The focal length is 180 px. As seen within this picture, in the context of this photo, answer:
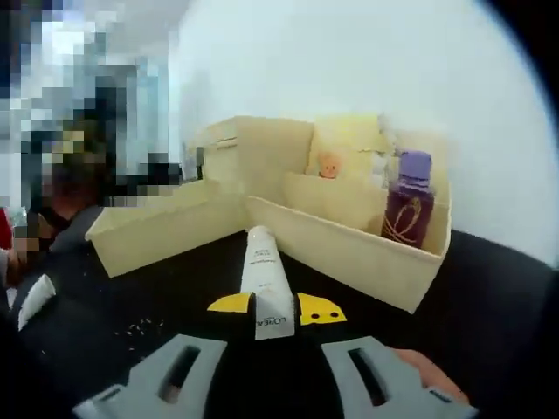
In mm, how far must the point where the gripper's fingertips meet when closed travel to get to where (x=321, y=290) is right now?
28

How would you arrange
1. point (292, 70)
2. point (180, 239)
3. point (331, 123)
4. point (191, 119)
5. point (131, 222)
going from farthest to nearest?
point (191, 119)
point (292, 70)
point (331, 123)
point (180, 239)
point (131, 222)

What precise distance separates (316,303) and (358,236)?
55 mm

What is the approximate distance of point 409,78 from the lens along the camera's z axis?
183 millimetres

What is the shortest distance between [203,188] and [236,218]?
0.12 m

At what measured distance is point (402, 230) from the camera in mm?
115

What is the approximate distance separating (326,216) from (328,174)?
0.06m

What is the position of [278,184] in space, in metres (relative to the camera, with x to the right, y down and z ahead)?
(0.001, -0.033, 0.256)

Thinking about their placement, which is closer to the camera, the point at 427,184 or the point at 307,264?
the point at 427,184

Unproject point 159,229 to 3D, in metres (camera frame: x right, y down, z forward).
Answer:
(-0.126, 0.022, 0.167)

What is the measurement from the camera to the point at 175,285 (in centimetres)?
14.0

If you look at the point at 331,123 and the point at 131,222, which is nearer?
the point at 131,222

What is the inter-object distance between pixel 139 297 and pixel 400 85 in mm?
440

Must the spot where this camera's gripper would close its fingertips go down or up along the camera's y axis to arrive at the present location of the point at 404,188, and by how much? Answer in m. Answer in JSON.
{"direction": "up", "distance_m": 0.070}

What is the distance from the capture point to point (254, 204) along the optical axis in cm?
20.7

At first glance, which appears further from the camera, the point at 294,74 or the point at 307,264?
the point at 294,74

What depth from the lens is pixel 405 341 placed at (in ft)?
0.24

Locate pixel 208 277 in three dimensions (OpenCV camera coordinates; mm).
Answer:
(-64, 64, 154)

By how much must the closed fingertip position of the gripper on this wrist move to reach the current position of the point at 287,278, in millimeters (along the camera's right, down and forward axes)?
(-2, 6, 26)

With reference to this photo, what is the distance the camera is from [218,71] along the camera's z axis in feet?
1.86

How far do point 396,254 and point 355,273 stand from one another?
39 mm

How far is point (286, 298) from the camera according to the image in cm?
10.8

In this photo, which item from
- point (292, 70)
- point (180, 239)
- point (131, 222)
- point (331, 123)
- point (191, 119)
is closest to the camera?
point (131, 222)

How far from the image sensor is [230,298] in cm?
9.2

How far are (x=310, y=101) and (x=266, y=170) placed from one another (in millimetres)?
223

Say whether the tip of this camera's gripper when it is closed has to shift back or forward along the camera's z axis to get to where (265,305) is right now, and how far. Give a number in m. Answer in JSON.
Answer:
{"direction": "back", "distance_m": 0.025}

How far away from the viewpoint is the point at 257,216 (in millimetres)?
210
